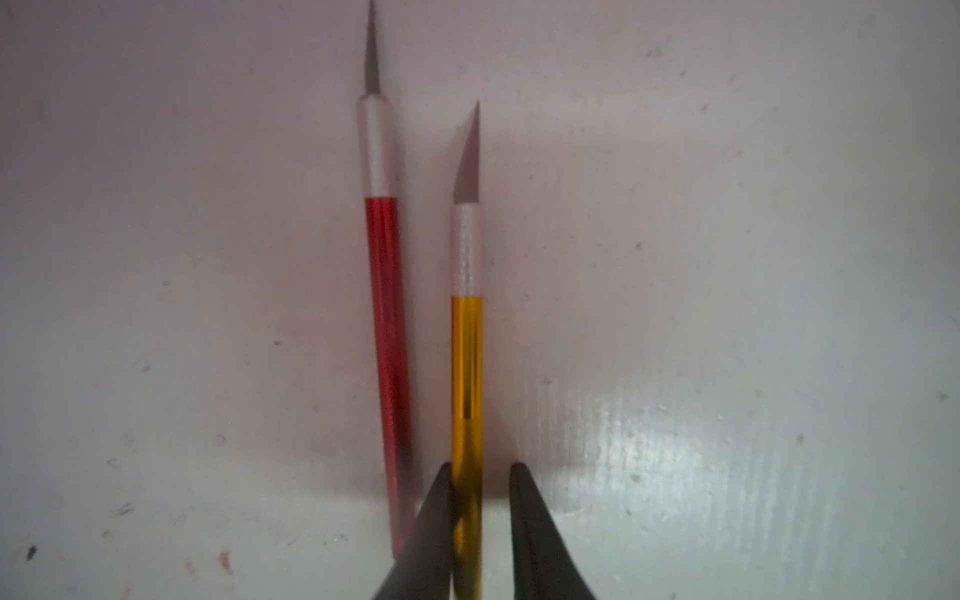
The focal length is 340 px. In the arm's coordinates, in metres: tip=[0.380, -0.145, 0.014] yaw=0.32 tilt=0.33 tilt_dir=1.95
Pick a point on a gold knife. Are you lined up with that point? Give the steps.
Gold knife: at (466, 364)
Going straight down, the gripper lands at: (481, 484)
Error right in the image ~ -0.004 m
Error up in the image ~ 0.037 m
Image right, in the arm's axes = (cos(yaw), sin(yaw)) = (cos(0.32), sin(0.32)) = (0.949, 0.315)
Image up, in the arm's axes = (-sin(yaw), cos(yaw)) = (-0.315, 0.949)
Move = error right * image right + error up * image up = -0.004 * (0.949, 0.315) + 0.037 * (-0.315, 0.949) = (-0.015, 0.034) m
New position = tip + move = (0.380, -0.145) + (-0.015, 0.034) = (0.365, -0.111) m
Distance to move = sqrt((-0.015)**2 + 0.034**2) = 0.037 m
Lined up (within 0.02 m)? 0.037 >= 0.02, so no
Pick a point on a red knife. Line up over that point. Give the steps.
Red knife: at (387, 311)
Going straight down, the gripper lands at: (481, 484)
Error right in the image ~ -0.023 m
Error up in the image ~ 0.048 m
Image right, in the arm's axes = (cos(yaw), sin(yaw)) = (cos(0.32), sin(0.32)) = (0.949, 0.315)
Image up, in the arm's axes = (-sin(yaw), cos(yaw)) = (-0.315, 0.949)
Move = error right * image right + error up * image up = -0.023 * (0.949, 0.315) + 0.048 * (-0.315, 0.949) = (-0.037, 0.038) m
New position = tip + move = (0.380, -0.145) + (-0.037, 0.038) = (0.343, -0.107) m
Distance to move = sqrt((-0.037)**2 + 0.038**2) = 0.053 m
Lined up to begin with (within 0.02 m)? 0.053 >= 0.02, so no
